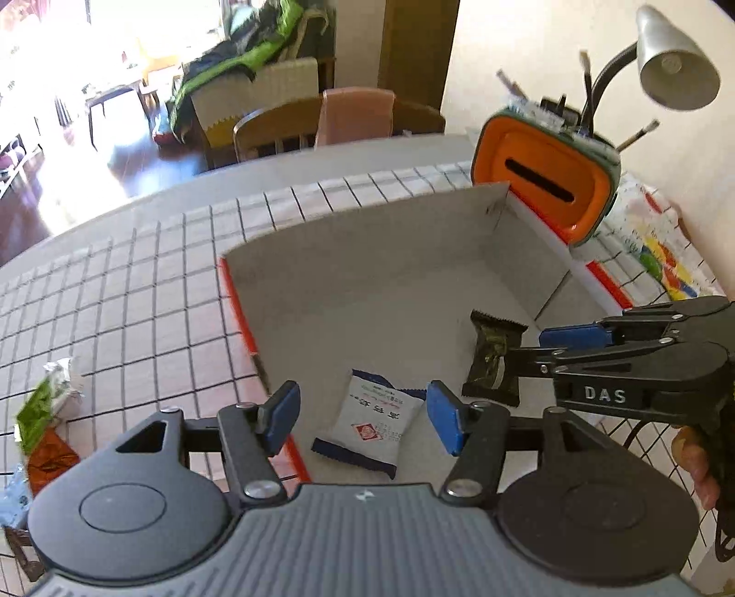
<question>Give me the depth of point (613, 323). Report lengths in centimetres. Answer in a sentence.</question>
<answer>Looking through the camera, point (613, 323) is about 19 centimetres away.</answer>
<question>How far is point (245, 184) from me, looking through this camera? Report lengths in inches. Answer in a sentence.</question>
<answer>In camera coordinates, point (245, 184) has a depth of 18 inches.</answer>
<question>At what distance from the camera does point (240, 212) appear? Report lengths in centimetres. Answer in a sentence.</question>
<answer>The distance between the lens and point (240, 212) is 42 centimetres.</answer>
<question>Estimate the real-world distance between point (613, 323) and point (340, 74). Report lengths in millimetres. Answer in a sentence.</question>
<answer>Measured in 3D, the distance from point (613, 323) to point (340, 74) is 2073 millimetres.</answer>
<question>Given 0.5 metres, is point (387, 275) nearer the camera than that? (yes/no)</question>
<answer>yes</answer>
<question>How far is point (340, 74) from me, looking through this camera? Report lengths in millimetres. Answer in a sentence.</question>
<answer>Point (340, 74) is at a depth of 1702 millimetres.</answer>
